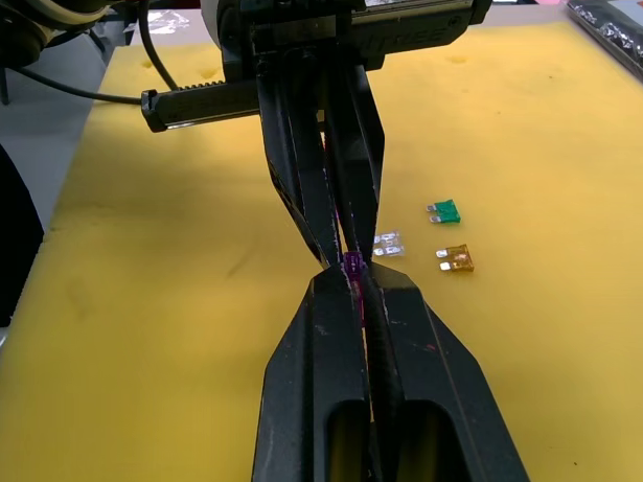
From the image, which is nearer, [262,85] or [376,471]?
[376,471]

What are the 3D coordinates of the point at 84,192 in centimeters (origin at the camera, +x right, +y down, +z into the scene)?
(-16.4, -3.3, 28.2)

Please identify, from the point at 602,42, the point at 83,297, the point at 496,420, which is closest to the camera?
the point at 496,420

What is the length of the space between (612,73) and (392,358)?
49.3cm

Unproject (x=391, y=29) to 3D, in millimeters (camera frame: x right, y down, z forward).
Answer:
(23, -69, 134)

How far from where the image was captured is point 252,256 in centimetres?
24.5

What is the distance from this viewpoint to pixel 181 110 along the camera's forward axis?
5.76 inches

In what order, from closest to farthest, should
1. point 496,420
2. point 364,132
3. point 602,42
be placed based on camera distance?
point 496,420
point 364,132
point 602,42

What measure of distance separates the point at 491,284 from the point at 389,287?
0.599ft

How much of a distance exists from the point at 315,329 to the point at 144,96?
4.75 inches

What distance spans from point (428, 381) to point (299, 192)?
0.226 feet

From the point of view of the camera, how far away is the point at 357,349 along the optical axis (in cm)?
6.6

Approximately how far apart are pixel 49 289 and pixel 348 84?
0.20 m

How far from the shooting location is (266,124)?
129mm

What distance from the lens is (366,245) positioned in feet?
0.39

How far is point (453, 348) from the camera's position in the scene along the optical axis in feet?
0.23

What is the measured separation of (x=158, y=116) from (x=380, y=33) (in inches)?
3.23

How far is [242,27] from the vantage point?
12.8 cm

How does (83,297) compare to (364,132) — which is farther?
(83,297)

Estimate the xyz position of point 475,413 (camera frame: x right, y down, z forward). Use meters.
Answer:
(0.023, 0.025, 0.060)

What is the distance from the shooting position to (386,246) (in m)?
0.26

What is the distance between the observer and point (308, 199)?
0.378 ft

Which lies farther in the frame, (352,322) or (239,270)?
(239,270)
